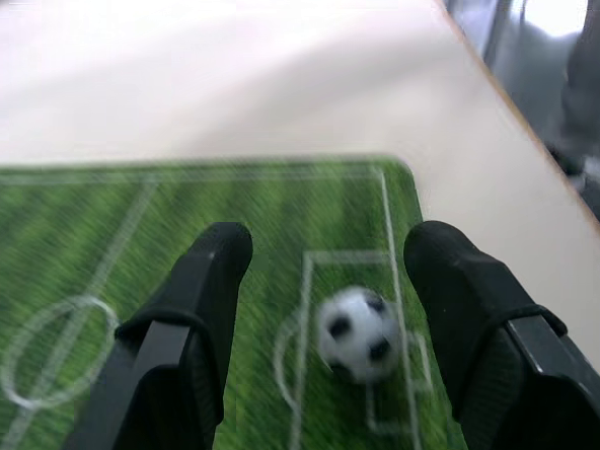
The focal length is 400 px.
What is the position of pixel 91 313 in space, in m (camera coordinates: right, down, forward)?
(-0.072, 0.031, 0.138)

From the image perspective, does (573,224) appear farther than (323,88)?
No

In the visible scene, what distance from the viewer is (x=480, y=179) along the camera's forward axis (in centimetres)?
16.6

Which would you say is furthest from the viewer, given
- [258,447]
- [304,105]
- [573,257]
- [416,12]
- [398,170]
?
[416,12]

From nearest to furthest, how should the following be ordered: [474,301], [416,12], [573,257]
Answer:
1. [474,301]
2. [573,257]
3. [416,12]

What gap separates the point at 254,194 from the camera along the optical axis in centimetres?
17.5

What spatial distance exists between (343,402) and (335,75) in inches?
8.28

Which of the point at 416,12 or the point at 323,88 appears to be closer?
the point at 323,88

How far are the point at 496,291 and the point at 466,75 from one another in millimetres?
209

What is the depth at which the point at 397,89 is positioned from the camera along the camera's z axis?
0.235 m

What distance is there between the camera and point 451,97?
0.724ft

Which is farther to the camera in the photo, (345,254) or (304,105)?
(304,105)

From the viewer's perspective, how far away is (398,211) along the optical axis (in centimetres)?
15.6

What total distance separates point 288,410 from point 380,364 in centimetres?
2.7

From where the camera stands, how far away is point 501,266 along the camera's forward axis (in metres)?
0.076

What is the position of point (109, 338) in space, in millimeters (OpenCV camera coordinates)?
(-62, 37, 129)

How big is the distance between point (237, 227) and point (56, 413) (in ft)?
0.244

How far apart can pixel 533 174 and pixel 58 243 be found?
0.201 metres

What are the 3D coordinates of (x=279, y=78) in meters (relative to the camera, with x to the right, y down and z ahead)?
(-0.014, -0.097, 0.263)

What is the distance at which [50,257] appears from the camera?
162mm

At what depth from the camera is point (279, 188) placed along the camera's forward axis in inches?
6.96

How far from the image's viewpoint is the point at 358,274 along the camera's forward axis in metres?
0.135

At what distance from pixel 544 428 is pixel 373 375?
0.046 m
